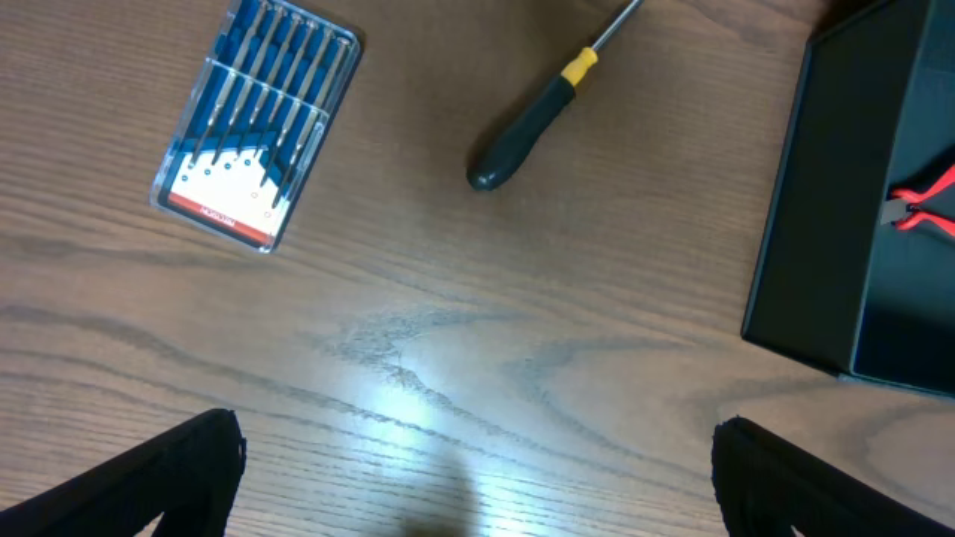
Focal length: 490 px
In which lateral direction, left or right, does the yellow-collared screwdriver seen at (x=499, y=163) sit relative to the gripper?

Right.

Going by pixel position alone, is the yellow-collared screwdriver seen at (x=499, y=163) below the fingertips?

No.

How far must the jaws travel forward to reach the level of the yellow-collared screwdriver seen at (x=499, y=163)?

Approximately 191 millimeters.

